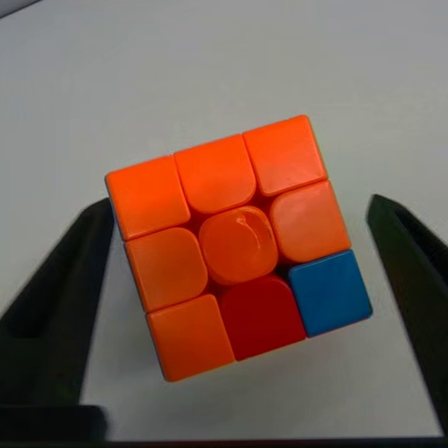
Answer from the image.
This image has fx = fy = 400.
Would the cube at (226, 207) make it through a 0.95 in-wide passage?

No.

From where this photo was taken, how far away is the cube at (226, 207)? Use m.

0.104

